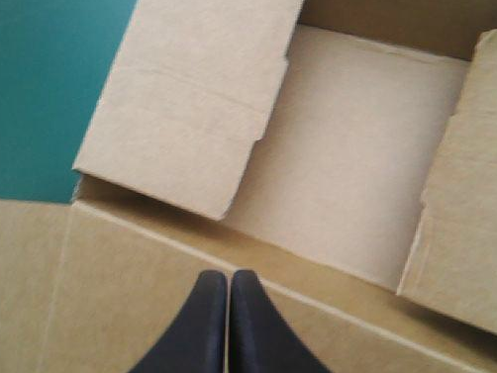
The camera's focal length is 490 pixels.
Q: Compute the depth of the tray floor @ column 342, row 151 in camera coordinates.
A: 14.5 inches.
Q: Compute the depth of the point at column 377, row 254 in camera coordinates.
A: 13.7 inches.
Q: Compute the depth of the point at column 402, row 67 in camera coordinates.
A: 14.6 inches.
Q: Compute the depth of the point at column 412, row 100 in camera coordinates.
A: 14.3 inches.
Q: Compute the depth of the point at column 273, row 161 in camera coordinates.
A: 14.9 inches.
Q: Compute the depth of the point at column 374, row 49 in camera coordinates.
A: 14.8 inches.
